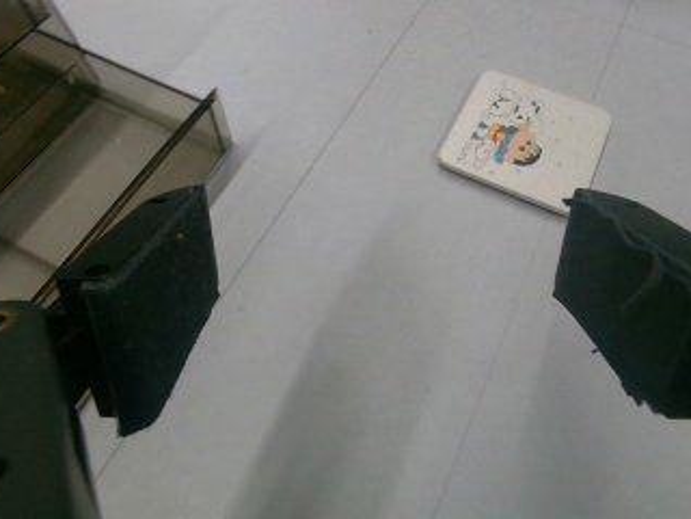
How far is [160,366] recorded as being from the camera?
0.249 feet

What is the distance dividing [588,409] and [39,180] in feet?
0.703

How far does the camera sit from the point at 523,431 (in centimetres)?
14.0

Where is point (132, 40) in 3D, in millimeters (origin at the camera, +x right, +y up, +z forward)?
(-100, 103, 219)

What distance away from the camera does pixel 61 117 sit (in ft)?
0.648

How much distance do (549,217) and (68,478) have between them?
169 mm

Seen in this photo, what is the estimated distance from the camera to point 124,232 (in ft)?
0.250

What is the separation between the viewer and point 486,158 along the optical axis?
7.08 inches

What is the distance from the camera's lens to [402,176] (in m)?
0.182

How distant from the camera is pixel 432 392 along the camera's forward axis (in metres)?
0.144

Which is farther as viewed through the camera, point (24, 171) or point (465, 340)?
point (24, 171)

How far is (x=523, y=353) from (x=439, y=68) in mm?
132

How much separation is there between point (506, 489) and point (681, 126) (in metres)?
0.168

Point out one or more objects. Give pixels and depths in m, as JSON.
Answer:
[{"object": "tile", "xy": [525, 139], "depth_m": 0.184}]

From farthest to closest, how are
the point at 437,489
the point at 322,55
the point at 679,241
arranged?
the point at 322,55 > the point at 437,489 > the point at 679,241

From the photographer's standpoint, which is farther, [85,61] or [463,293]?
[85,61]

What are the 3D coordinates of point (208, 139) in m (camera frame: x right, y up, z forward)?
(-0.051, 0.045, 0.174)

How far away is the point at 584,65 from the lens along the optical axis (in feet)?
0.692
